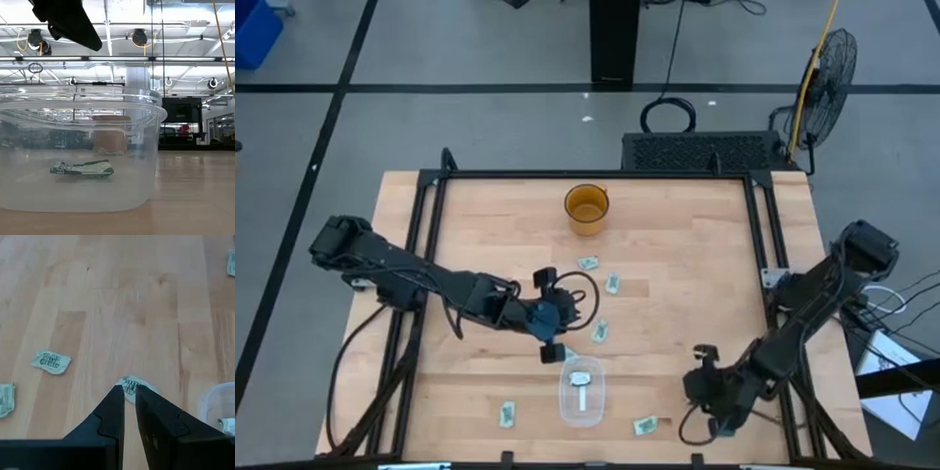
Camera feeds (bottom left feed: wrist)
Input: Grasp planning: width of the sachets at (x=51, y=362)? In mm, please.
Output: Roughly 30 millimeters.
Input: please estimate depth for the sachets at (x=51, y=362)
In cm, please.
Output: Looks like 30.7 centimeters.
